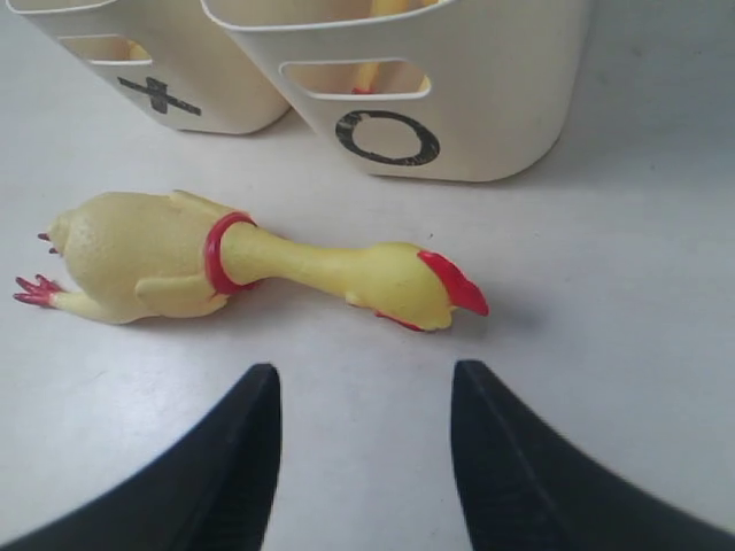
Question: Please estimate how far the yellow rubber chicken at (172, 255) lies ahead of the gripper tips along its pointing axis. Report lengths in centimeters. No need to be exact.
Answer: 22 cm

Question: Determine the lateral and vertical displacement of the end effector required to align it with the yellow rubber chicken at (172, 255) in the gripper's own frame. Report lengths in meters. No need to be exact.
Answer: 0.11 m left and 0.05 m down

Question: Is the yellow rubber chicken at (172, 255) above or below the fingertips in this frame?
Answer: above

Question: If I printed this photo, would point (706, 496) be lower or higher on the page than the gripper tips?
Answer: lower

